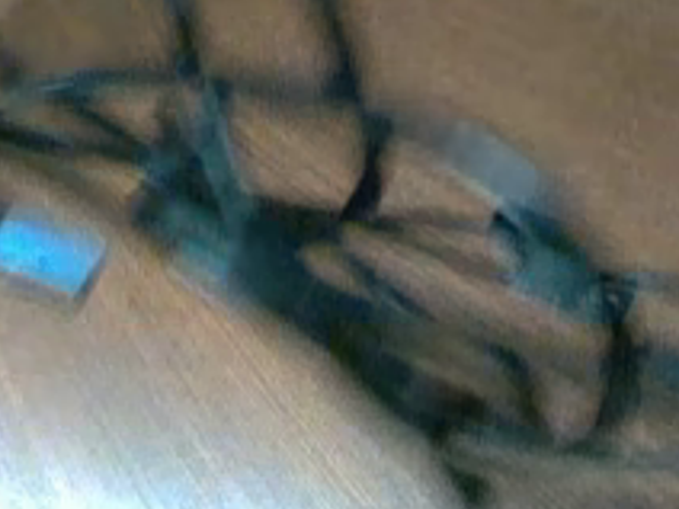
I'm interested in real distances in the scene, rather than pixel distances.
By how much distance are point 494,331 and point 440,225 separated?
59mm

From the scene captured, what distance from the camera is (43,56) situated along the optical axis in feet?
2.500

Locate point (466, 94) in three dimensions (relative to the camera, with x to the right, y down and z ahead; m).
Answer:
(0.054, -0.069, 0.440)

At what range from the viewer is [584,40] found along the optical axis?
411 mm

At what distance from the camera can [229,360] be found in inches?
18.15

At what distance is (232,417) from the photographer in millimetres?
441

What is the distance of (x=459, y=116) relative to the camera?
43.7 centimetres

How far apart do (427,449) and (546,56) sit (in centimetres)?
16.7

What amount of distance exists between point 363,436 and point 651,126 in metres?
0.154

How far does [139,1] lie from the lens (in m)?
0.701

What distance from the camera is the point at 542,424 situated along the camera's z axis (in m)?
0.341

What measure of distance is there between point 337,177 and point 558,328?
0.500ft

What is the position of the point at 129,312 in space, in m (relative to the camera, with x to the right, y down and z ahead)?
(-0.105, 0.028, 0.530)

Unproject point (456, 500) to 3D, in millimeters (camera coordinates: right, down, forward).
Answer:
(39, 81, 350)

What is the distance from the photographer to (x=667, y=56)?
37.7 centimetres

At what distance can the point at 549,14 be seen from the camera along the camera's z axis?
43.1 centimetres
